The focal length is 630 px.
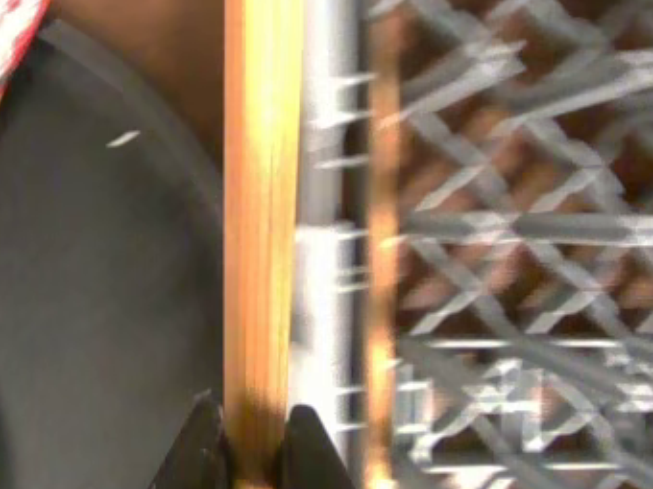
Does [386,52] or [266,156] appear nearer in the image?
[266,156]

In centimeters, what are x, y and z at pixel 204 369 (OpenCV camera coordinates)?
(-5.5, 5.6, 27.8)

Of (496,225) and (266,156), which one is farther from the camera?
(496,225)

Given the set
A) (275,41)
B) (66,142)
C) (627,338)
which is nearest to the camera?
(275,41)

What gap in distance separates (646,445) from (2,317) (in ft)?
0.965

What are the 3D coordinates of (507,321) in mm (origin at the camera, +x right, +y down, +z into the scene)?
(79, 34, 294)

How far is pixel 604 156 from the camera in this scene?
298 mm

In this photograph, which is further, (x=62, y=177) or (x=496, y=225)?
(x=62, y=177)

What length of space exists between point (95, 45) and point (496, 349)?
8.83 inches

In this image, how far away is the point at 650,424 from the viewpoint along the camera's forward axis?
30.9 centimetres

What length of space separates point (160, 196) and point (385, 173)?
9.8 centimetres

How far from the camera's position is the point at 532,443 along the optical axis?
295mm

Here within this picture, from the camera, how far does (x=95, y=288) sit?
266 millimetres

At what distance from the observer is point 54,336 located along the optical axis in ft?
0.864

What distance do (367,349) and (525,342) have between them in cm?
6.8

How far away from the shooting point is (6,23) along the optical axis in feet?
0.724

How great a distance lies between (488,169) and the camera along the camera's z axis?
0.289 metres

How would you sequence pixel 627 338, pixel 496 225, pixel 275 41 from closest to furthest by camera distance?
pixel 275 41
pixel 496 225
pixel 627 338

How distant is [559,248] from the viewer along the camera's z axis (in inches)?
11.77

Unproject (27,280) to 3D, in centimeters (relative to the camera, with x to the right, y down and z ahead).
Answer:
(-13.1, 1.6, 25.9)

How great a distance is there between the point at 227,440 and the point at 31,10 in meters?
0.209

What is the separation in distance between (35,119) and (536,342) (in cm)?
23.5

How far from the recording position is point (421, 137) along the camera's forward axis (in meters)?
0.282
